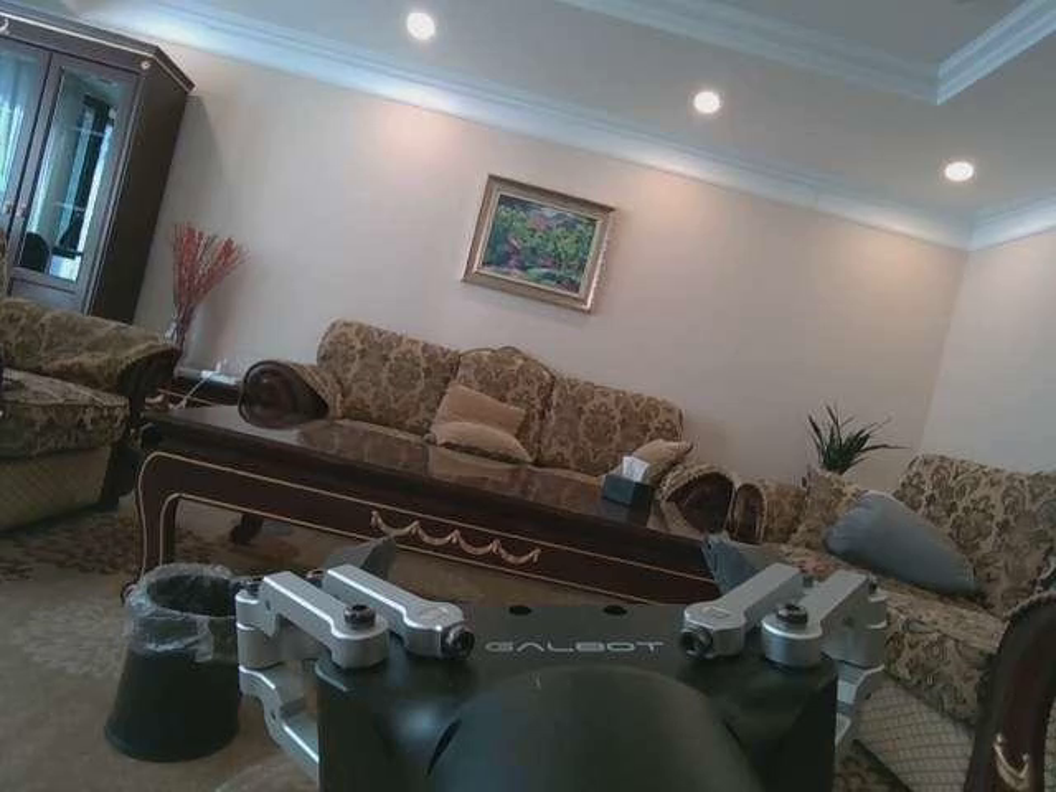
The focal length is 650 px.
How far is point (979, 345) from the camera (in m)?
3.768
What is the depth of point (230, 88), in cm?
380.5
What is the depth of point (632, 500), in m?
2.081
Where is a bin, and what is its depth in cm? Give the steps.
Position in the image: (177, 660)
Edge pixels: (173, 563), (173, 761)
Size in pixels = 761 - 563 = 198 px
Real size ≈ 35.6 cm
Depth = focal length · real size / size in pixels = 650 · 35.6 / 198 = 116.9 cm
